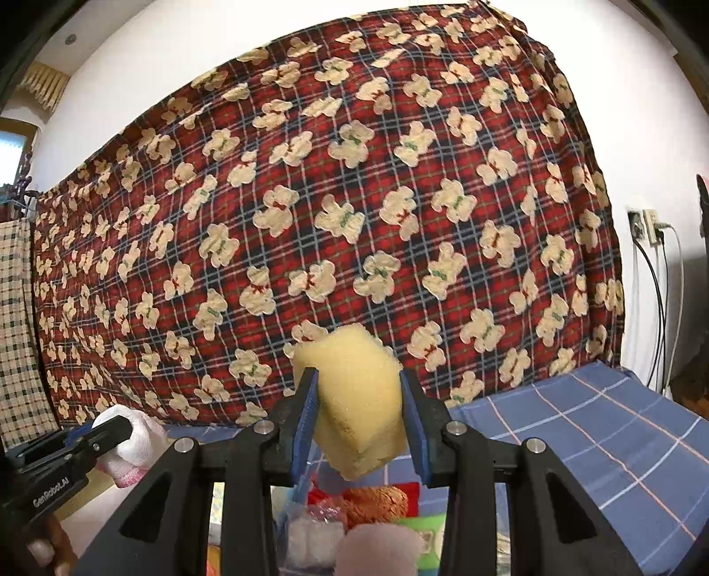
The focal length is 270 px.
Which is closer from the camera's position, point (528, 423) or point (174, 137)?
point (528, 423)

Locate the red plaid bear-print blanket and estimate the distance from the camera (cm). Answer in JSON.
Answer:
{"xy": [355, 200], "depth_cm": 38.8}

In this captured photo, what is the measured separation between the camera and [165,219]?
401 mm

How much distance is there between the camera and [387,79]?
33.7 centimetres

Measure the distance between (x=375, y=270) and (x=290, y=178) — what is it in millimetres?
189

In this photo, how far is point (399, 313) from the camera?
0.415 m

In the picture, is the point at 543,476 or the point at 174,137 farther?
the point at 174,137

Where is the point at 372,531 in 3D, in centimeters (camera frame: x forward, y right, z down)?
(14.9, 1.1, 16.6)

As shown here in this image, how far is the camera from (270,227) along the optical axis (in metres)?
0.383

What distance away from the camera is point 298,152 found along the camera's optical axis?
36.1cm

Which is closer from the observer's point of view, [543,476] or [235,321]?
[543,476]

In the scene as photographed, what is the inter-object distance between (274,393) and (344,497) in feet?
0.813

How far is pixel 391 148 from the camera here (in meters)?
0.379

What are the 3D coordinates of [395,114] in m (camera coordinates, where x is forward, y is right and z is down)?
(0.363, 0.062, -0.311)

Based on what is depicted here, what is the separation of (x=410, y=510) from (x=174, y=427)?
1.696 feet

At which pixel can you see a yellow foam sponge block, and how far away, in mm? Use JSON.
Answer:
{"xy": [357, 399], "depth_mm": 109}

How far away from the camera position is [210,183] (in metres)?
0.393

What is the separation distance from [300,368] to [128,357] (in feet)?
1.852

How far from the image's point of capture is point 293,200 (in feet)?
1.234
